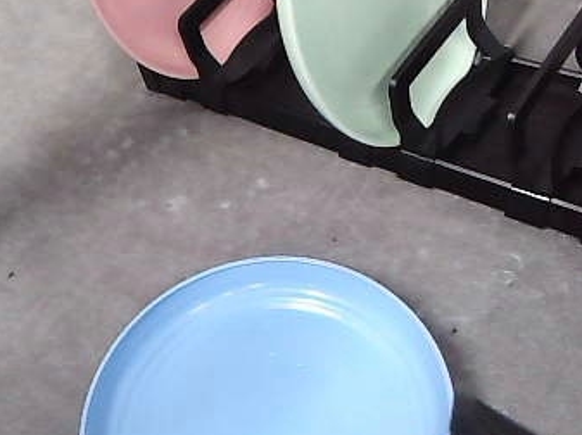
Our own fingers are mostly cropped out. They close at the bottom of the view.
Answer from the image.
How far in the gripper's pointing direction does the blue plate at x=265, y=430 lie beyond the fingertips? Answer: 25.1 centimetres
Is the target, the blue plate at x=265, y=430, left or right of where the fingers are? Answer: right
